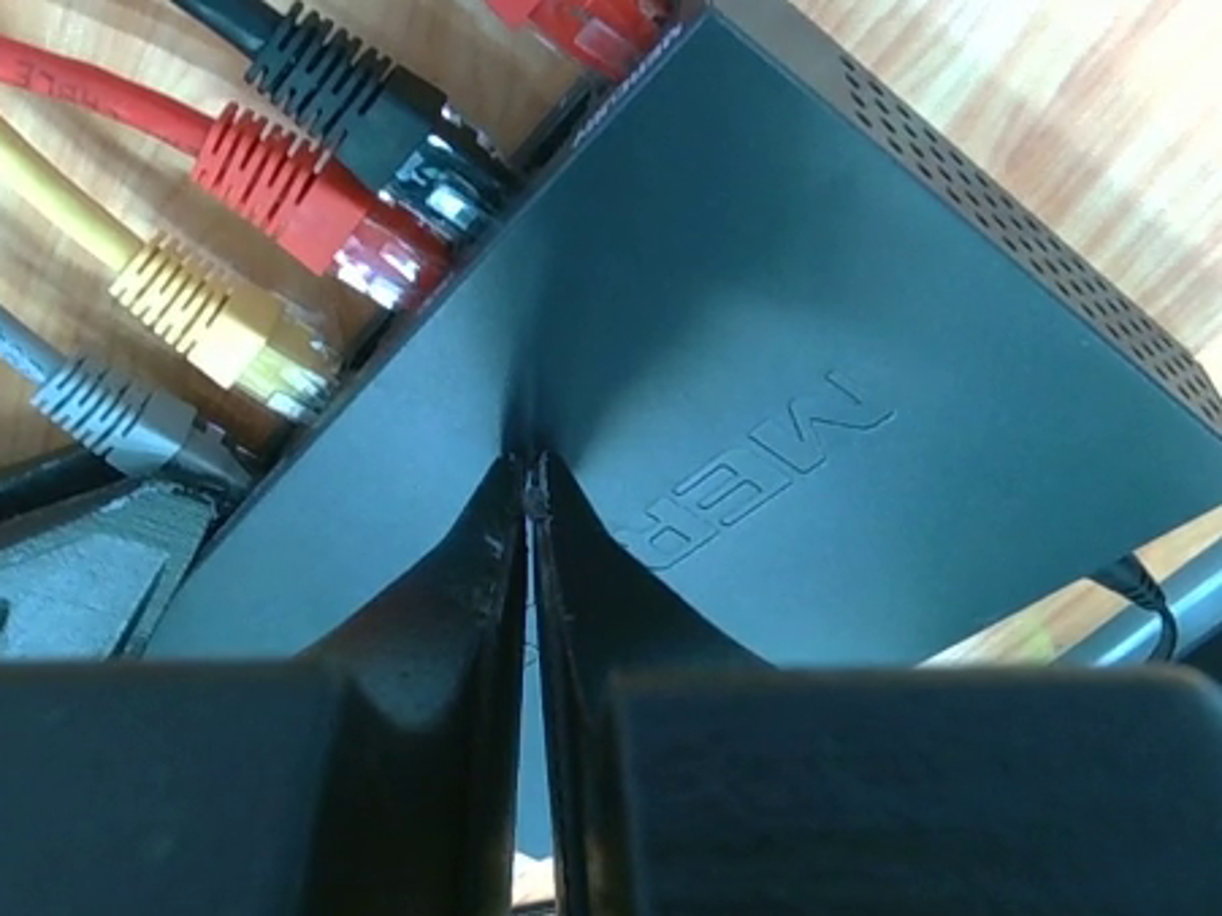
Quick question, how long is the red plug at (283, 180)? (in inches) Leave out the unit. 1.3
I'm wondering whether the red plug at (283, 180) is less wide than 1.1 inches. yes
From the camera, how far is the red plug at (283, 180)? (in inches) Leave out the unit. 5.3
